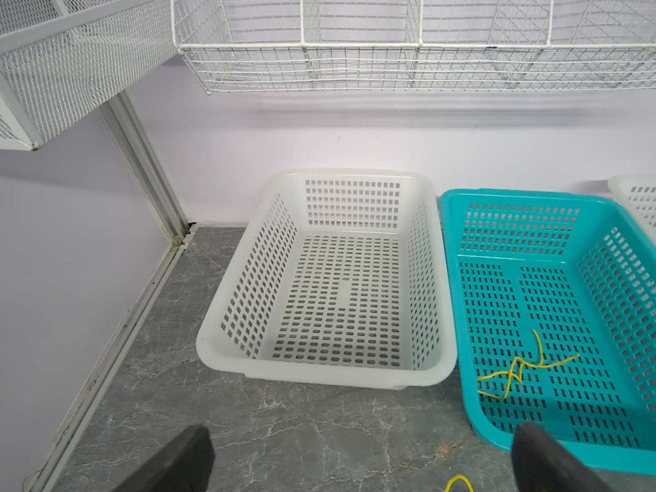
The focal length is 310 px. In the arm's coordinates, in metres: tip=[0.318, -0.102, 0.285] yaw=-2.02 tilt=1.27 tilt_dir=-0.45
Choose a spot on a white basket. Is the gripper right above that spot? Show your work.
White basket: at (324, 376)
Where the gripper would land: below the picture
Error right in the picture ≈ -0.027 m
Error up in the picture ≈ 0.109 m
Picture right, in the arm's axes = (cos(yaw), sin(yaw)) = (cos(-2.02), sin(-2.02)) = (-0.434, -0.901)
Picture up, in the arm's axes = (-sin(yaw), cos(yaw)) = (0.901, -0.434)
Move = error right · picture right + error up · picture up = -0.027 · (-0.434, -0.901) + 0.109 · (0.901, -0.434) = (0.110, -0.023) m
Target = tip + move = (0.318, -0.102) + (0.110, -0.023) = (0.428, -0.125) m
Distance to move = √(0.110² + (-0.023)²) = 0.112 m
Lined up (within 0.02 m)? 0.112 ≥ 0.02, so no
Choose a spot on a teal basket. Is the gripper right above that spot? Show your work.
Teal basket: at (622, 456)
Where the gripper would land: below the picture
Error right in the picture ≈ 0.209 m
Error up in the picture ≈ 0.042 m
Picture right, in the arm's axes = (cos(yaw), sin(yaw)) = (cos(-2.02), sin(-2.02)) = (-0.434, -0.901)
Picture up, in the arm's axes = (-sin(yaw), cos(yaw)) = (0.901, -0.434)
Move = error right · picture right + error up · picture up = 0.209 · (-0.434, -0.901) + 0.042 · (0.901, -0.434) = (-0.053, -0.207) m
Target = tip + move = (0.318, -0.102) + (-0.053, -0.207) = (0.265, -0.309) m
Distance to move = √((-0.053)² + (-0.207)²) = 0.214 m
Lined up (within 0.02 m)? 0.214 ≥ 0.02, so no
